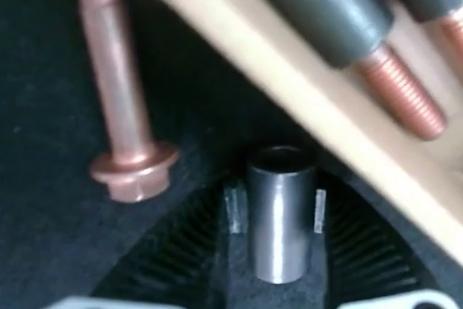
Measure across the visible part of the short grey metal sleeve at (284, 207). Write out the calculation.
True size ~ 3.7 cm
Edges: (282, 145), (288, 282)
Size in pixels = sqrt((288 - 282)**2 + (282 - 145)**2) = 137 px
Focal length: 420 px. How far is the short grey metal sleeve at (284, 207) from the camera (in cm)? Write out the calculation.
Depth = focal length * true size / size in pixels = 420 * 3.7 / 137 = 11.3 cm
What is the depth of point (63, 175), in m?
0.117
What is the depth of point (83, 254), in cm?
12.8
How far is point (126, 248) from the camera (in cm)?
12.9
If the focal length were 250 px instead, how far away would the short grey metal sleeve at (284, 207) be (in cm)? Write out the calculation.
Depth = focal length * true size / size in pixels = 250 * 3.7 / 137 = 6.8 cm
